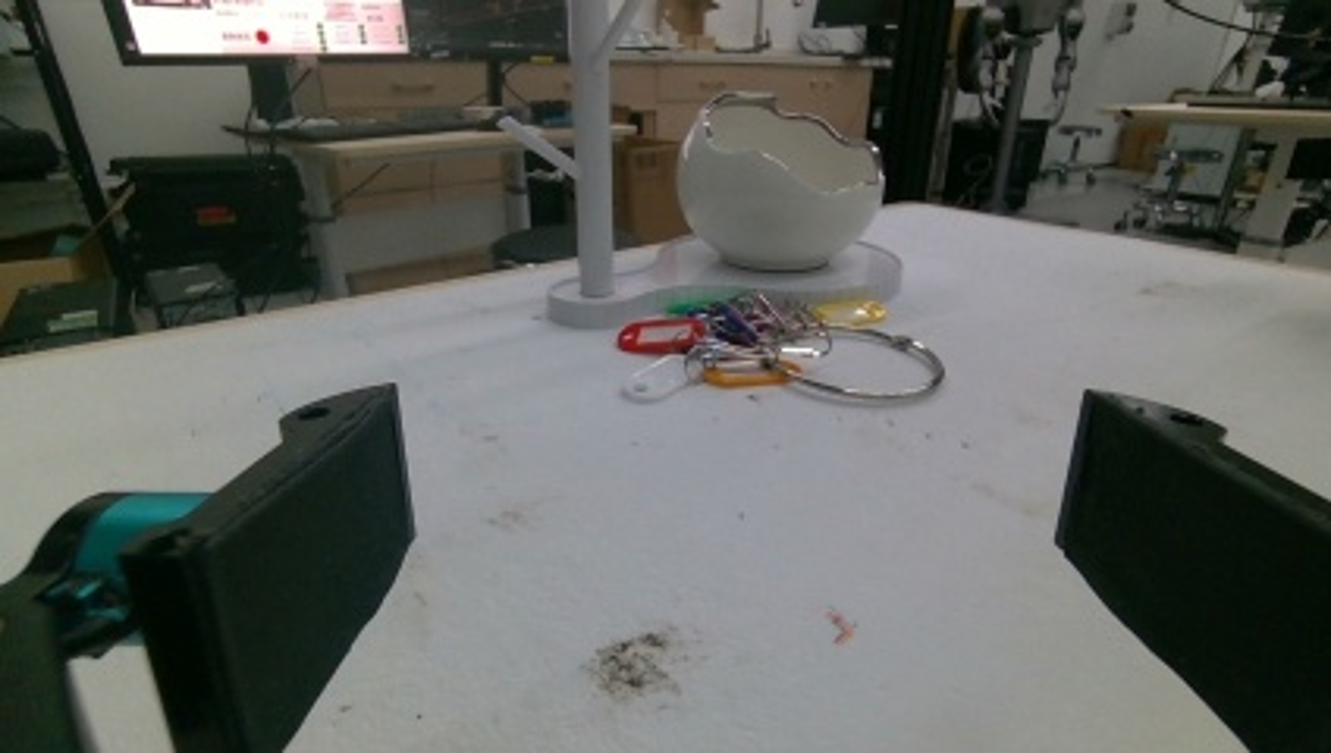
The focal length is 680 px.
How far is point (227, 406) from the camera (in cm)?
29.3
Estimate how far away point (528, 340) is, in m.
0.368
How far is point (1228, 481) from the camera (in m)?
0.065
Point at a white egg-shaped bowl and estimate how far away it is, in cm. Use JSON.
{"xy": [780, 186], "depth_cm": 39.9}
